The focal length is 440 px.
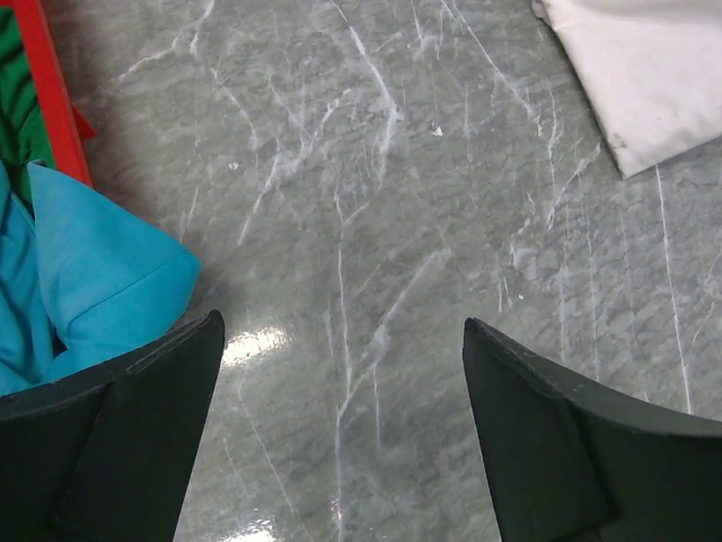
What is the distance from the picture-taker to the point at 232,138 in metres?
0.361

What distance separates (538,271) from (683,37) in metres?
0.232

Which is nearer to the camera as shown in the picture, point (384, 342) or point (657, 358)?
point (384, 342)

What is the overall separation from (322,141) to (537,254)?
0.669 ft

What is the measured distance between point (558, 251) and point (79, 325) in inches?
13.72

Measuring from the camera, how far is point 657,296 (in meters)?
0.374

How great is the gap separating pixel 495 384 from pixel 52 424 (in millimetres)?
95

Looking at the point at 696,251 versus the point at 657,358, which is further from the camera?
the point at 696,251

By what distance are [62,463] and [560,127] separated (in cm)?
43.8

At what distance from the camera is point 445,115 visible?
0.391m

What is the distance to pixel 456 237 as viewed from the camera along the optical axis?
0.364 metres

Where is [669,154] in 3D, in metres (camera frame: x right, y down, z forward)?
(0.272, -0.105, 0.383)

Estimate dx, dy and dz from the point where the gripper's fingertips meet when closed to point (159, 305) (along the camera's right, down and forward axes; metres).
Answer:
(-0.099, -0.001, 0.082)

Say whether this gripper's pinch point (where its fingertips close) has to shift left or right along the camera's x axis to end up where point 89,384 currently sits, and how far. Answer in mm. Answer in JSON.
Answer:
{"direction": "left", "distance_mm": 47}

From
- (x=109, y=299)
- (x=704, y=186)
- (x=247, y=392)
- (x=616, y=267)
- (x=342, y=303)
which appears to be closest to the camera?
(x=109, y=299)

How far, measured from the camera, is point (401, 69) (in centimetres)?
39.6

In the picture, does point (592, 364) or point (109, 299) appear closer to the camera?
point (109, 299)

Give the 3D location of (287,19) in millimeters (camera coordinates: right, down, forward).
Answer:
(-65, -229, 394)

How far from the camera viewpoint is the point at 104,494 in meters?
0.082

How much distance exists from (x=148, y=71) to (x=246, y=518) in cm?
35.7

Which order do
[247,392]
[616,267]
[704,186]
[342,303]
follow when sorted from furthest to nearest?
[704,186] > [616,267] > [342,303] > [247,392]

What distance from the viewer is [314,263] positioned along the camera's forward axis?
1.132ft

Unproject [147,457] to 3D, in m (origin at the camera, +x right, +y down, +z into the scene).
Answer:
(-0.047, 0.041, 0.098)

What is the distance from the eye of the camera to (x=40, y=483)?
0.066 metres

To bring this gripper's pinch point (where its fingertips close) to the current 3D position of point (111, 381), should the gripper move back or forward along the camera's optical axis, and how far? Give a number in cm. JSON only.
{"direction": "back", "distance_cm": 6.2}

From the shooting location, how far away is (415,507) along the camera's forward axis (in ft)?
1.025

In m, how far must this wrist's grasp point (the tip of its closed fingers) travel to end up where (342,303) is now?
0.191
